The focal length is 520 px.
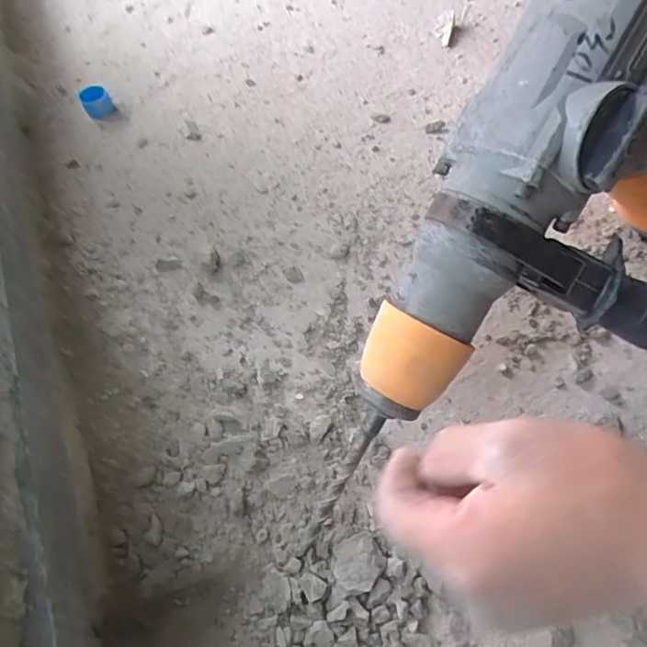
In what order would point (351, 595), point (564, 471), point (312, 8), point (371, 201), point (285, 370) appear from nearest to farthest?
point (564, 471) → point (351, 595) → point (285, 370) → point (371, 201) → point (312, 8)

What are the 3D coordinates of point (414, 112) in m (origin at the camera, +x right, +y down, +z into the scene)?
(0.088, -0.204, 0.498)

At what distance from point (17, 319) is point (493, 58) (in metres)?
0.501

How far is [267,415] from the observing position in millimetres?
367

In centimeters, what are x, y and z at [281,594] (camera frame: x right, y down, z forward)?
(-2.5, 16.2, 30.8)

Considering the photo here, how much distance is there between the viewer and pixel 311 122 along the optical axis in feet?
1.648

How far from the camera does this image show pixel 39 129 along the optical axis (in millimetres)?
530

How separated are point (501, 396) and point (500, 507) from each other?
0.184 meters

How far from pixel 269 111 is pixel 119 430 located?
0.335 m

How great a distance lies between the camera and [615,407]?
13.84 inches

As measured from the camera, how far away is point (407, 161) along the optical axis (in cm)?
46.8

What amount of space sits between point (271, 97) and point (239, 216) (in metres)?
0.158

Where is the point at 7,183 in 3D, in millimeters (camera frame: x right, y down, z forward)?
(-260, -115, 424)

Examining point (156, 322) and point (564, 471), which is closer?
point (564, 471)

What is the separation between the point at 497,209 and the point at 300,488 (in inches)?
8.33

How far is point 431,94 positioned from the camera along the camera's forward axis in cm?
50.8

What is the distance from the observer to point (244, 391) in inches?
14.78

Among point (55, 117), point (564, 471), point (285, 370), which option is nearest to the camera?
point (564, 471)

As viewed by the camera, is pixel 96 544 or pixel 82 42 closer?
pixel 96 544

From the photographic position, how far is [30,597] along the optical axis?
24.6 cm

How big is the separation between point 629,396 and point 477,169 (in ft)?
0.679

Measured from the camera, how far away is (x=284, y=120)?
509mm

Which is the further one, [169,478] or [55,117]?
[55,117]
